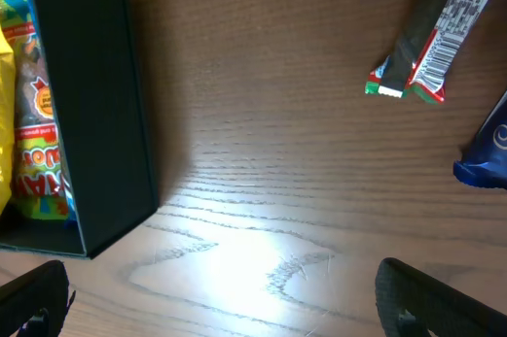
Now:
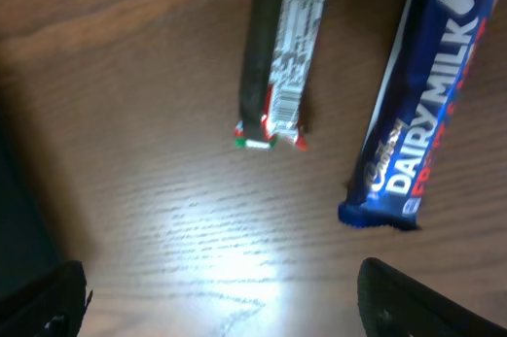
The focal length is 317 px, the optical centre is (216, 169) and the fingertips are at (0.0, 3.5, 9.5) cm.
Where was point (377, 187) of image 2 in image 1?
[504, 149]
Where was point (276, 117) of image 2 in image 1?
[428, 64]
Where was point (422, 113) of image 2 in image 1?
out of view
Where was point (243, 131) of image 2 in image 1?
[382, 76]
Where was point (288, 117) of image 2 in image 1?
[440, 64]
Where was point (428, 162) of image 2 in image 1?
out of view
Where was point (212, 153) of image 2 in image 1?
[336, 96]
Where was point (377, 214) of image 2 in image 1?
[495, 175]
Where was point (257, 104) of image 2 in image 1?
[413, 47]
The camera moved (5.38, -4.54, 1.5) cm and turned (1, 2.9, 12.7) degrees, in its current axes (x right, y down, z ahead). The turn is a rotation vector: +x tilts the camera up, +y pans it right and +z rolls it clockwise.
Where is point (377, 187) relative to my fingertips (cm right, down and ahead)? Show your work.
Match in image 1: (504, 149)
Lens distortion: small
Corrected for the turn = (504, 149) rotated by (-1, -2.9, -12.7) degrees = (465, 97)
Parallax in y = 97 − 187 = -90 px
Pixels from centre = 97 − 169 = -72 px
Depth = (focal length × move down − pixels from centre × move ahead) ÷ parallax = (317 × (-4.54) − (-72) × 1.5) ÷ (-90) = (-1439.18 − (-108)) ÷ (-90) = -1331.18 ÷ (-90) = 14.8 cm
Right of the camera = (x − centre x) × depth ÷ focal length = (377 − 216) × 14.8 ÷ 317 = 7.5 cm
Down from the camera = (y − centre y) × depth ÷ focal length = (187 − 169) × 14.8 ÷ 317 = 0.8 cm
Offset = (right, down, depth) − fingertips = (7.5, 0.8, 14.8) − (0.0, 3.5, 9.5) = (7.5, -2.7, 5.3) cm
Is that point where the fingertips would close? no
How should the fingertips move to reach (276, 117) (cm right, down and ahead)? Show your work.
Match in image 1: (428, 64)
Lens distortion: small
Corrected for the turn = (428, 64) rotated by (-1, -2.9, -12.7) degrees = (378, 32)
Parallax in x = 378 − 276 = 102 px
Pixels from centre = 378 − 216 = 162 px
Depth = (focal length × move right − pixels from centre × move ahead) ÷ parallax = (317 × 5.38 − 162 × 1.5) ÷ 102 = (1705.46 − 243) ÷ 102 = 1462.46 ÷ 102 = 14.3 cm
Right of the camera = (x − centre x) × depth ÷ focal length = (276 − 216) × 14.3 ÷ 317 = 2.7 cm
Down from the camera = (y − centre y) × depth ÷ focal length = (117 − 169) × 14.3 ÷ 317 = -2.3 cm
Offset = (right, down, depth) − fingertips = (2.7, -2.3, 14.3) − (0.0, 3.5, 9.5) = (2.7, -5.8, 4.8) cm
Is that point where the fingertips would close? no
